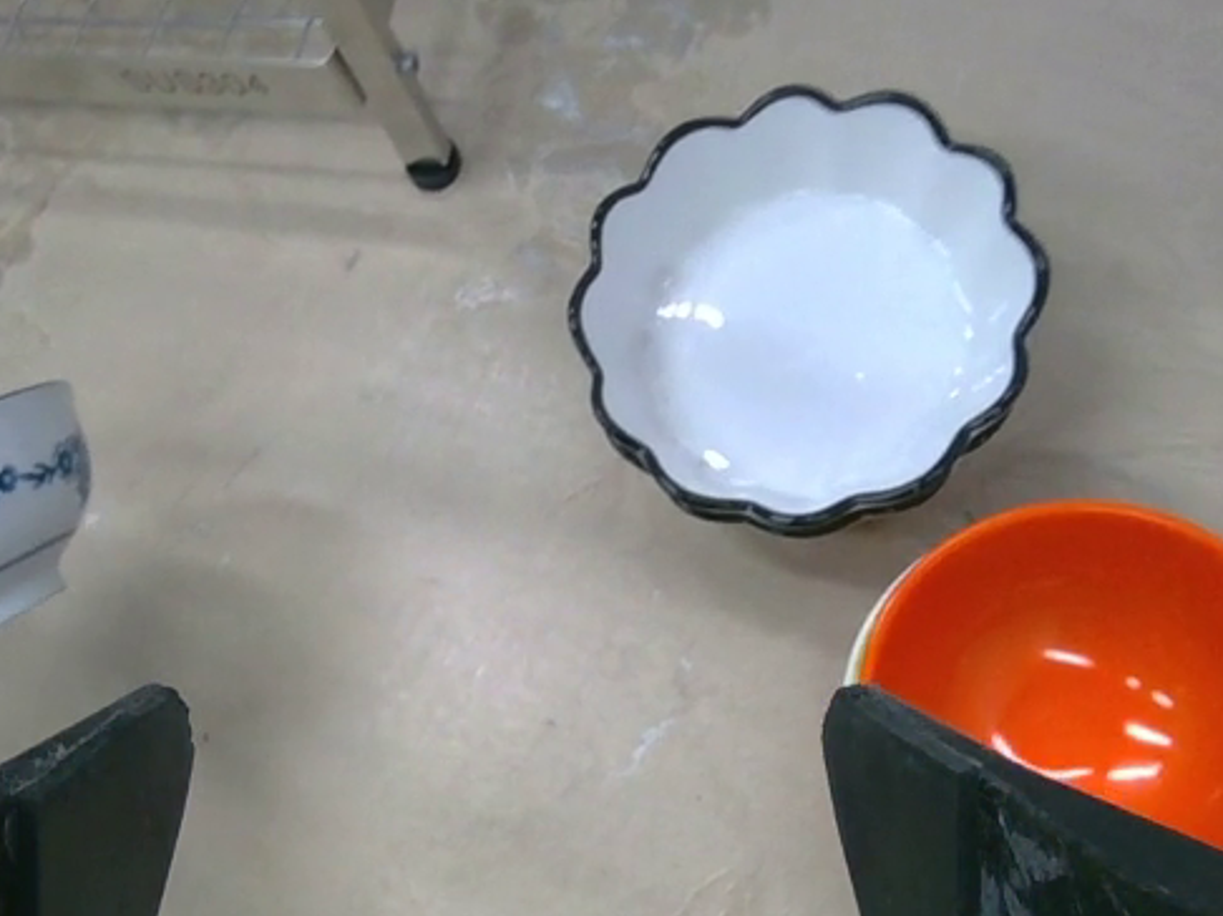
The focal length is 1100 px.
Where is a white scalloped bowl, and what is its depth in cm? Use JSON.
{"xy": [814, 285], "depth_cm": 37.0}
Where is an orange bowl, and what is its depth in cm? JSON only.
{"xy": [1095, 637], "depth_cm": 30.3}
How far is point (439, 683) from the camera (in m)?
0.411
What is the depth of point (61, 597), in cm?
46.6
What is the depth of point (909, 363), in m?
0.356
